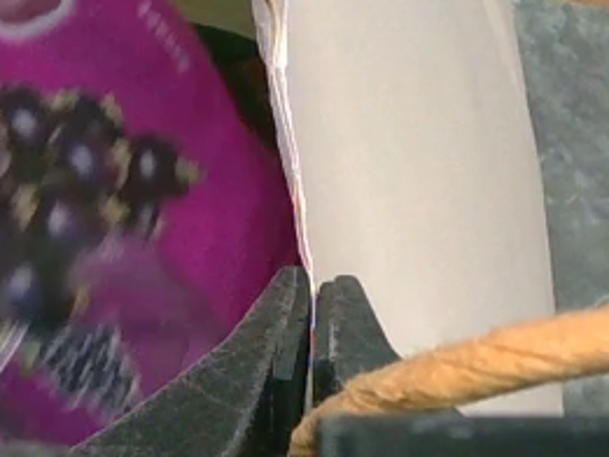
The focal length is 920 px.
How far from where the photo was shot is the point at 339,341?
10.8cm

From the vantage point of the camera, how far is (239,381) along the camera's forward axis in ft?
0.316

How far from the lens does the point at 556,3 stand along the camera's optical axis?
0.465 m

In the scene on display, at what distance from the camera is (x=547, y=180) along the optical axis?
45.2 centimetres

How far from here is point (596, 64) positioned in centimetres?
45.8

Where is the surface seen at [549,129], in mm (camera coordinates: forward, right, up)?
(456, 124, 50)

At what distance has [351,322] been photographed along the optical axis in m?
0.115

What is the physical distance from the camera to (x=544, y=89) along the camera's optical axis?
0.459m

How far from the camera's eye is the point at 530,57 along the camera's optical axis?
0.463 meters

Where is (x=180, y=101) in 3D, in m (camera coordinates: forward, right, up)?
(0.224, -0.030, 0.031)

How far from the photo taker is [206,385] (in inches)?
3.77

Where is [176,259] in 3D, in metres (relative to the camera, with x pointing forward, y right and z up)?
(0.216, -0.029, -0.007)
